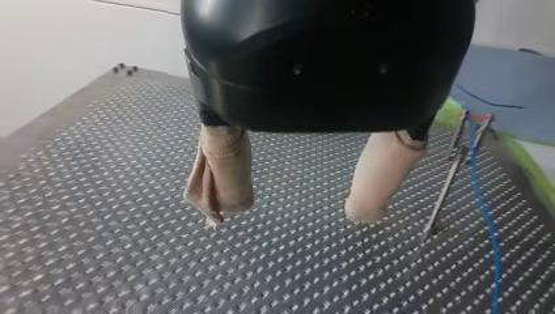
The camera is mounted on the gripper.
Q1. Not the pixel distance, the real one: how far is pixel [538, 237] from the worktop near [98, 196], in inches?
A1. Best guess: 22.7 inches.

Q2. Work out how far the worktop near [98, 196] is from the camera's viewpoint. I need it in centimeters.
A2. I'd estimate 48.1 centimeters.

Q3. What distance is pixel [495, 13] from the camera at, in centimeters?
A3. 135.7 centimeters, roughly.

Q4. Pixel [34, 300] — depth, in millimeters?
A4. Around 352 millimeters.

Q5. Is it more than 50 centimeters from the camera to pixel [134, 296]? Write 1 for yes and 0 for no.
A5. 0

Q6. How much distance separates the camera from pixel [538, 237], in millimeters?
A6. About 543 millimeters from the camera.

